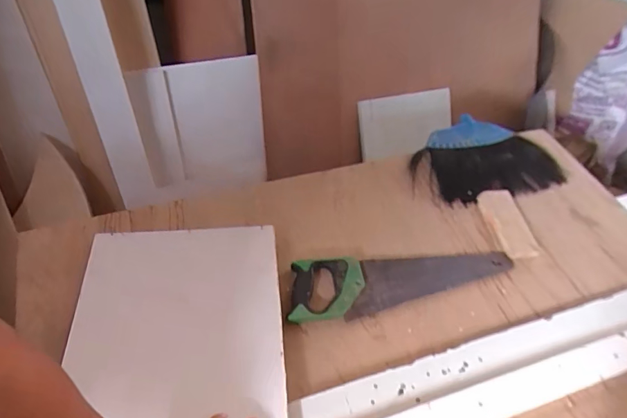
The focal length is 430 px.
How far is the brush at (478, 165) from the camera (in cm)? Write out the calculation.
Opposite edges: (413, 184), (554, 158)
True span across the view ≈ 32.6 cm
Span in the image = √((554 − 413)² + (184 − 158)²) = 143 px
Distance = focal length × true span / span in the image = 430 × 32.6 / 143 = 98.0 cm
